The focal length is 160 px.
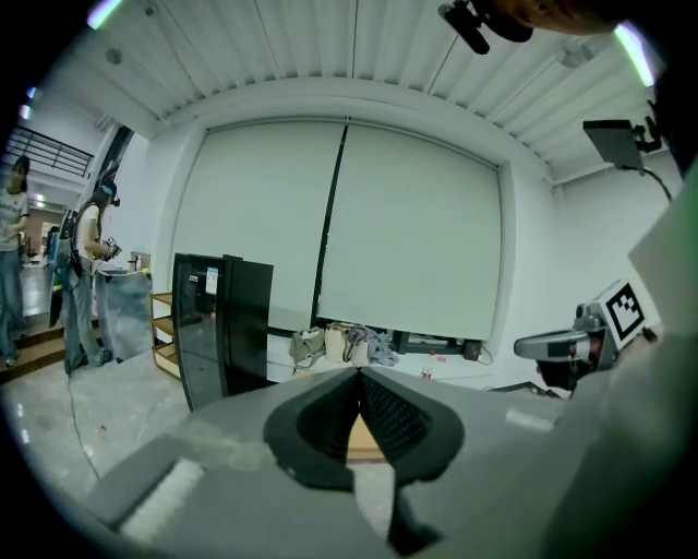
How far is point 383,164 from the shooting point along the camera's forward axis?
4.172ft

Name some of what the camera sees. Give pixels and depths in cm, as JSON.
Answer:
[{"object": "black cabinet", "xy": [218, 328], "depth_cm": 55.1}]

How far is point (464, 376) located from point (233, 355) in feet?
5.366

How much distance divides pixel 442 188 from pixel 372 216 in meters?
0.746

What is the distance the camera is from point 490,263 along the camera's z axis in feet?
4.459

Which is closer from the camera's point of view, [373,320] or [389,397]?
[389,397]

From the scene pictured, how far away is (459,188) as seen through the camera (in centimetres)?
130.4

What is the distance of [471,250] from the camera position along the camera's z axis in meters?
1.346

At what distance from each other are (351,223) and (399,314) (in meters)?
0.872

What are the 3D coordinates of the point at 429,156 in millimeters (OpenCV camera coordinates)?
(728, -1222, 1274)

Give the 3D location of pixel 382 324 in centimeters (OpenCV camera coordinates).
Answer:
(24.5, 35.6, 137.1)

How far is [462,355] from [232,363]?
6.341 ft

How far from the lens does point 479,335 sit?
1400 millimetres

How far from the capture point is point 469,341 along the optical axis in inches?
56.32

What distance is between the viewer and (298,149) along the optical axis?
1.212 m

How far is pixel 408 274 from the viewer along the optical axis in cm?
134.6

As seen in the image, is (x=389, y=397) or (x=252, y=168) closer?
(x=389, y=397)
